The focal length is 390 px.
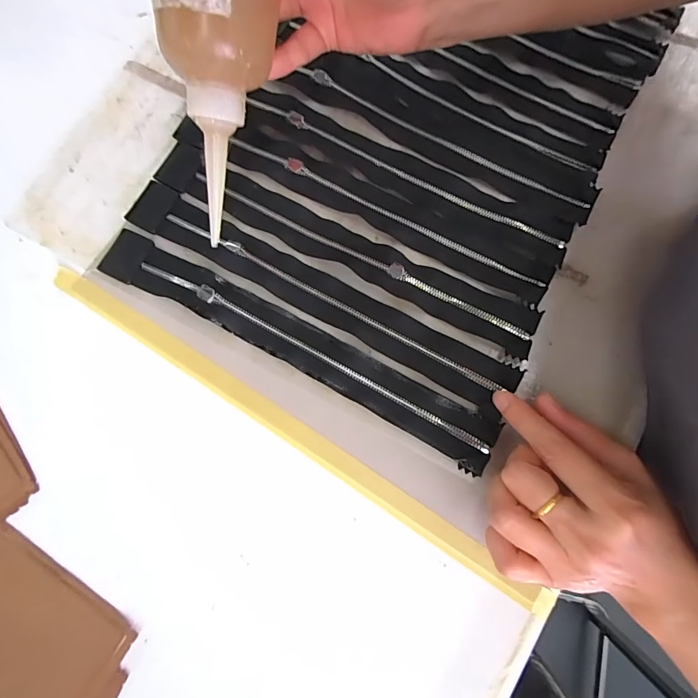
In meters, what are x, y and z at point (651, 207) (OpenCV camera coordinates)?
(0.219, -0.102, 0.280)

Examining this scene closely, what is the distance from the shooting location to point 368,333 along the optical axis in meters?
0.26

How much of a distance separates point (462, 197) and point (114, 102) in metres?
0.28

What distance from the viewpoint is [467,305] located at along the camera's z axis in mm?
264

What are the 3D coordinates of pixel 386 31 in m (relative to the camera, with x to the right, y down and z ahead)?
(0.021, -0.182, 0.222)

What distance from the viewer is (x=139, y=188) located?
0.936ft

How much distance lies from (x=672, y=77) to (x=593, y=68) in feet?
0.20

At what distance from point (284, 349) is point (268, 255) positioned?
0.07 m

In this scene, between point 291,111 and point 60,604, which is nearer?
point 60,604

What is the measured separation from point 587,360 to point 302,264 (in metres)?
0.20

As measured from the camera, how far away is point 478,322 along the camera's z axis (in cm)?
26.1

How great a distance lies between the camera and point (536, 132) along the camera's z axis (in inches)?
11.52

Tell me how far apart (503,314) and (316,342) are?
0.415ft

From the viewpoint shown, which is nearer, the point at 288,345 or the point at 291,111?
the point at 288,345

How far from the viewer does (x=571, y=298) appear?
263mm

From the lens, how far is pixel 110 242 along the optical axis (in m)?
0.28

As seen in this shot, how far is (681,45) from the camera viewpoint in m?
0.30

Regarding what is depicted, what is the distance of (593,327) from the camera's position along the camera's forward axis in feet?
0.85

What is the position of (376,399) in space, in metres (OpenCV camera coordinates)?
(0.018, 0.033, 0.251)

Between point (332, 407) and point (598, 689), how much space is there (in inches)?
28.84

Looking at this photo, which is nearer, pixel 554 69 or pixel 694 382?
pixel 694 382

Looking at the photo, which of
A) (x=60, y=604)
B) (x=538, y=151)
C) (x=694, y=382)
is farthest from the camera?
(x=538, y=151)

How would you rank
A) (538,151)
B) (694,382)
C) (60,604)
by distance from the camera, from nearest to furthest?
(694,382)
(60,604)
(538,151)
